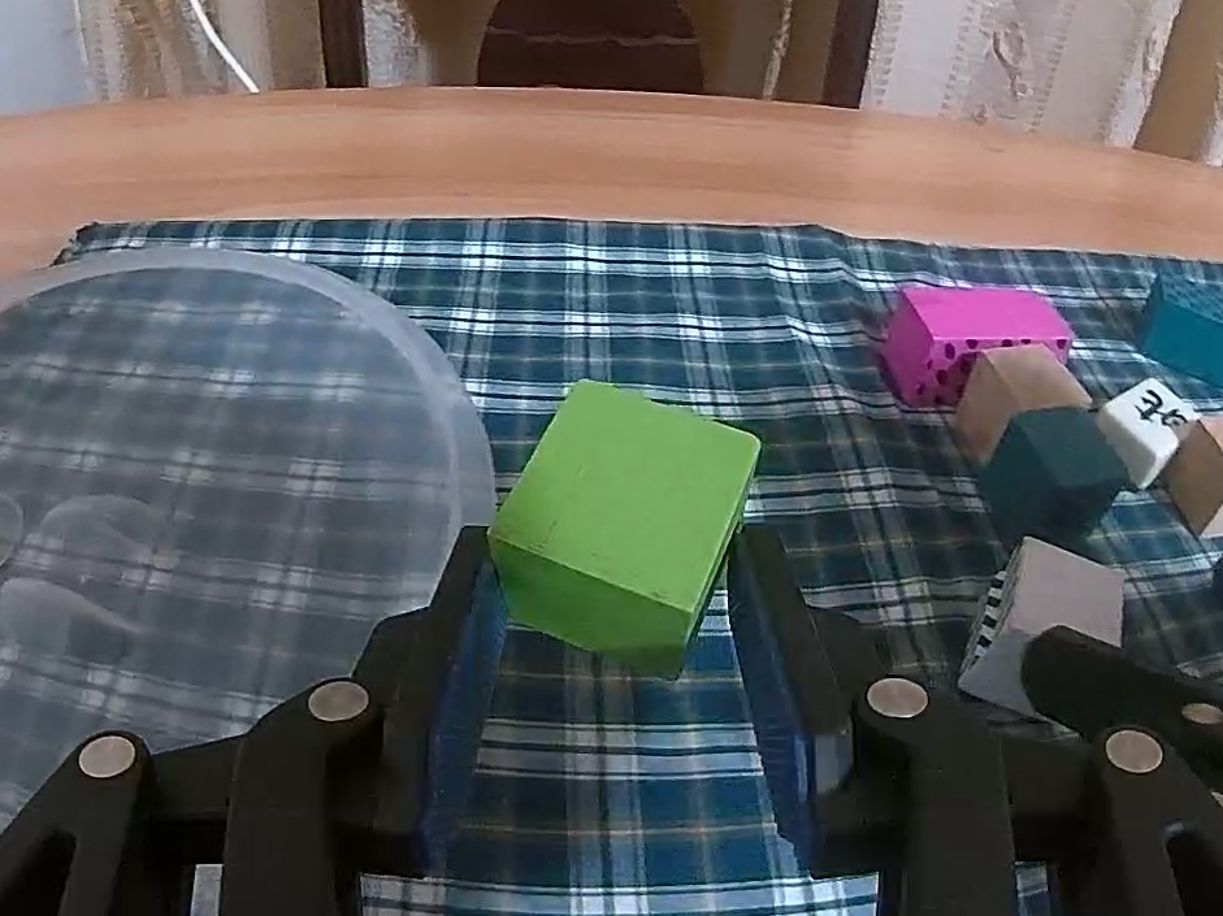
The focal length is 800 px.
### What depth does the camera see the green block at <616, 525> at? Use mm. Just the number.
106

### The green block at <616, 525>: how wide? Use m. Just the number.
0.030

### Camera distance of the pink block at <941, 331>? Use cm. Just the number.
23.9

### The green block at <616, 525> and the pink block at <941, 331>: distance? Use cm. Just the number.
16.9

